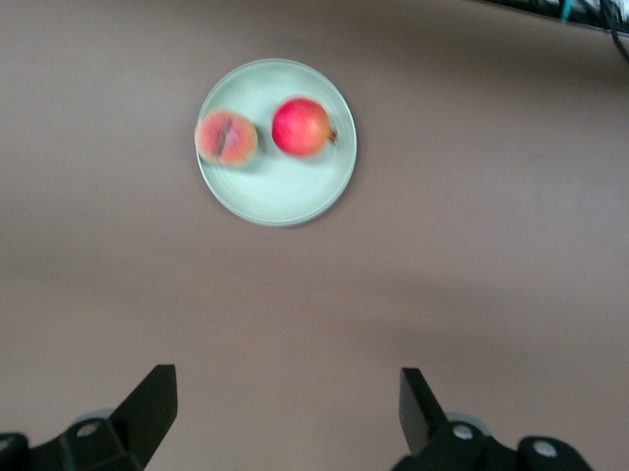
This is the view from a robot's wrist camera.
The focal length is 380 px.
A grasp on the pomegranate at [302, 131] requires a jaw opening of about 7.7 centimetres.
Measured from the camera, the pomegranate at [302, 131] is 47.6 centimetres away.
